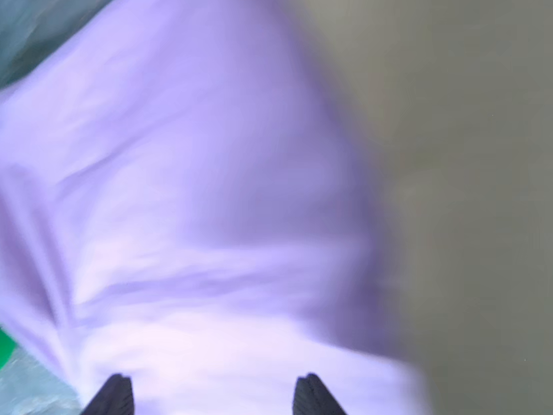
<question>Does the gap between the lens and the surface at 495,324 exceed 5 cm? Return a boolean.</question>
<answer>True</answer>
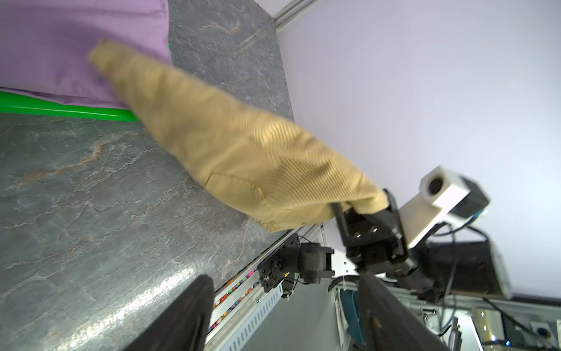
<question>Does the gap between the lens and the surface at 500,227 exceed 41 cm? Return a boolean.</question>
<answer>True</answer>
